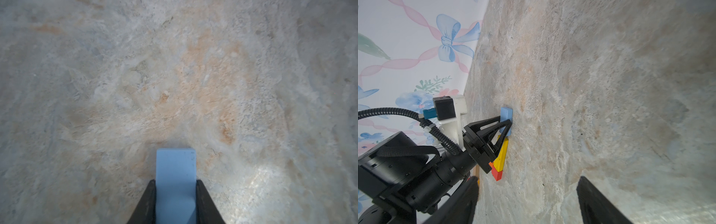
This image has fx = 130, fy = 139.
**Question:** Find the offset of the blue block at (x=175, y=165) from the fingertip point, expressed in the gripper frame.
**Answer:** 0.001 metres to the left, then 0.016 metres up, then 0.003 metres forward.

